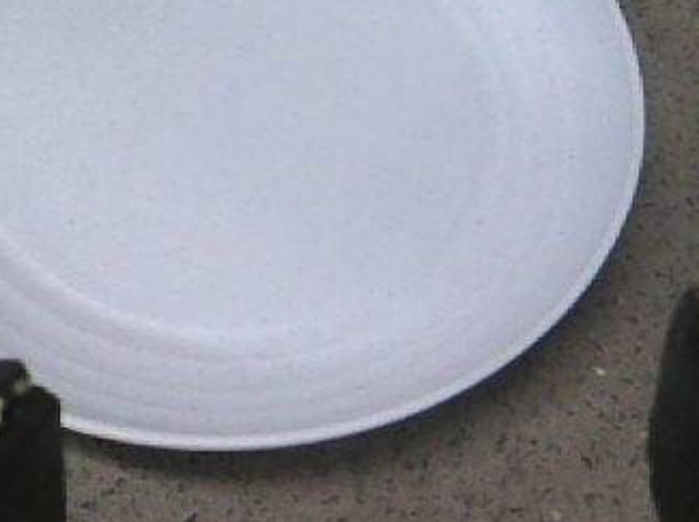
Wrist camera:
Does the part of the plate at <209, 99> fall inside the right half of the frame?
no

Drag the plate at <209, 99> horizontally toward the nearest side edge of the frame. Which of its sides is at the back, left or right?
right

